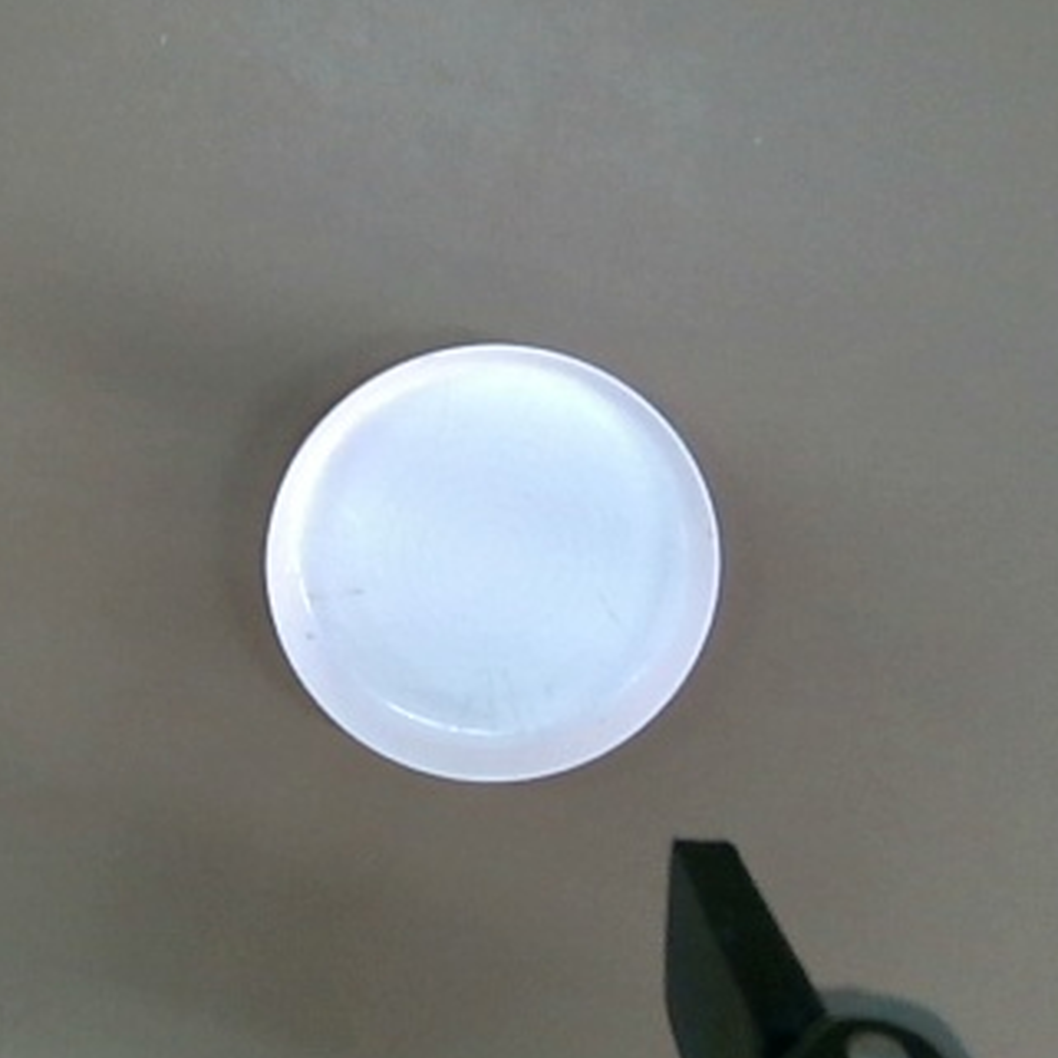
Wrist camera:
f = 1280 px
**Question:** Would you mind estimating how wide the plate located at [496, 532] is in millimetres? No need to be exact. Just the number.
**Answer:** 183

